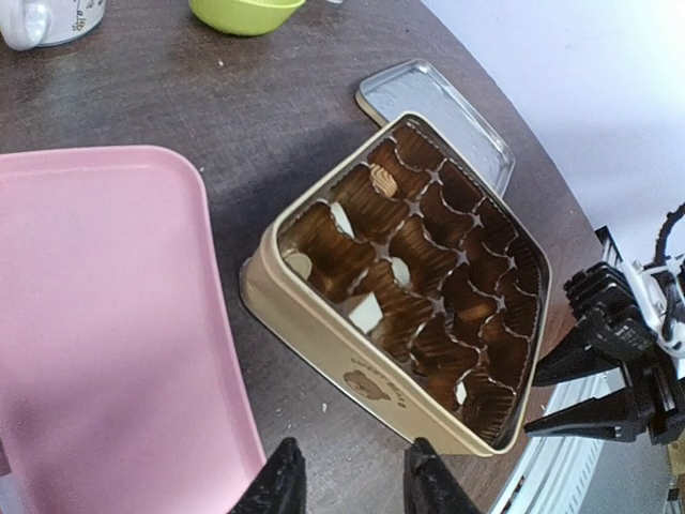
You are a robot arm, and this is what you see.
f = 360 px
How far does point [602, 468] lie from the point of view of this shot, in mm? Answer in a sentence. Relative to the camera, point [602, 468] sits at a depth of 313 mm.
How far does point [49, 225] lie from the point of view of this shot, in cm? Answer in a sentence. In this image, the depth of point [49, 225] is roughly 14.3 cm.
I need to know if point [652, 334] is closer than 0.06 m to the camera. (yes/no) No.
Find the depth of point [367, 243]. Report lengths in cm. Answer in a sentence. Point [367, 243] sits 18.0 cm from the camera.
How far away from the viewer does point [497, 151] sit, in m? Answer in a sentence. The z-distance from the camera to point [497, 151] is 0.428 m.
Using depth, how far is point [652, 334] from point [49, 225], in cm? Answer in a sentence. The straight-line distance between point [652, 334] and point [49, 225] is 29.5 cm.
